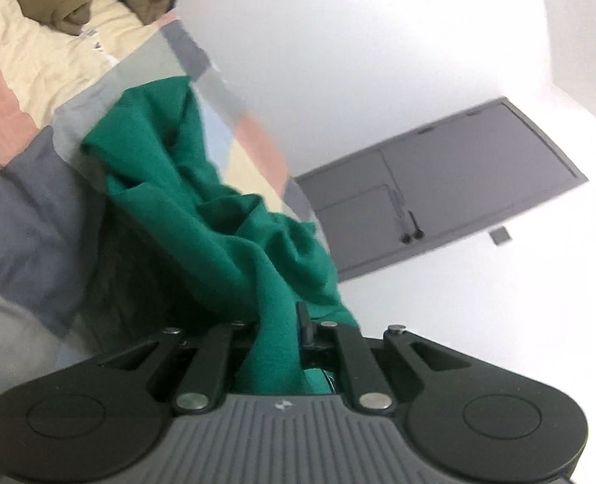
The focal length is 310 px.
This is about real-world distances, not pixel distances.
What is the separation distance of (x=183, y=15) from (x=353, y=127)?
1.287m

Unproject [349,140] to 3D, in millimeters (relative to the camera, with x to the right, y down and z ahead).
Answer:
(354, -690, 2020)

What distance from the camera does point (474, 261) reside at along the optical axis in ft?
4.260

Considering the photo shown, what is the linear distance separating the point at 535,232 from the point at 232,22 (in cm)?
190.8

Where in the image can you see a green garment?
[185,191]

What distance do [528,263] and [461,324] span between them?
0.443 m

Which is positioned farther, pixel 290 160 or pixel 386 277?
pixel 290 160

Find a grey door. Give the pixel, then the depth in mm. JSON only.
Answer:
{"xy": [443, 183], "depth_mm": 1630}

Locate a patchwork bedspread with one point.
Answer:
(16, 183)

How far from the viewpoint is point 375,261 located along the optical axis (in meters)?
1.562

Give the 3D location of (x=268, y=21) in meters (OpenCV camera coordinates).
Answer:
(-0.149, -1.201, 1.380)

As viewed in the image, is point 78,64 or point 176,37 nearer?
point 78,64

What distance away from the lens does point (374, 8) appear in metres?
1.340

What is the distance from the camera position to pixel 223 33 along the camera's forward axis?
1.403m

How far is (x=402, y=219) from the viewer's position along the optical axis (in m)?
1.626

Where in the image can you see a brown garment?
(77,2)

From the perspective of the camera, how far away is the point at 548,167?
1.321 m

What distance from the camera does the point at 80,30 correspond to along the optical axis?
12.31 inches

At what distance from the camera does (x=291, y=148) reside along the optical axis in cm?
204.1

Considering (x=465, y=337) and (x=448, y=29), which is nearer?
(x=465, y=337)

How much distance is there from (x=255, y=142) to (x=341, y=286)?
95.0 cm
